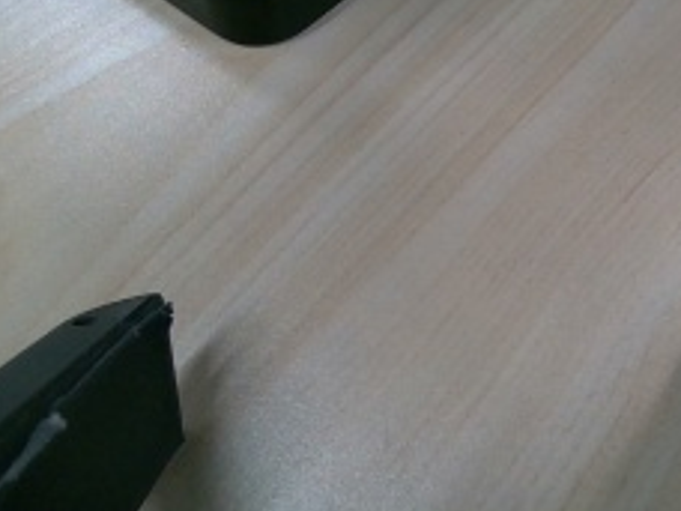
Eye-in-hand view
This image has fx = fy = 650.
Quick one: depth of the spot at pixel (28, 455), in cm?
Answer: about 6.2 cm
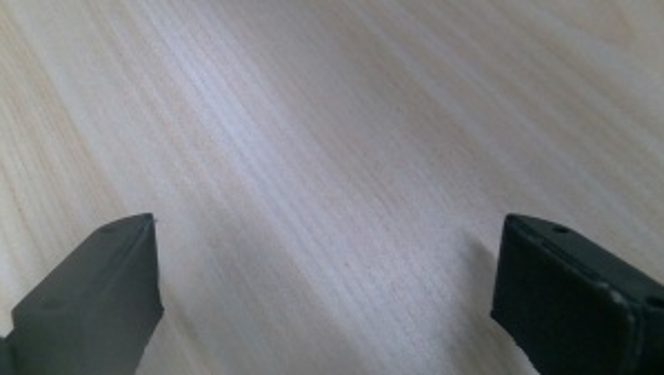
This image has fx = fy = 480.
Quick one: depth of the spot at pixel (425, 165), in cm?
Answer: about 12.1 cm
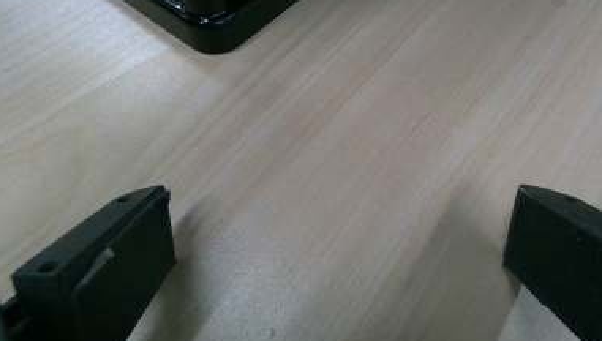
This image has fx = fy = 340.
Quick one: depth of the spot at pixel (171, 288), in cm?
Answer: about 9.3 cm
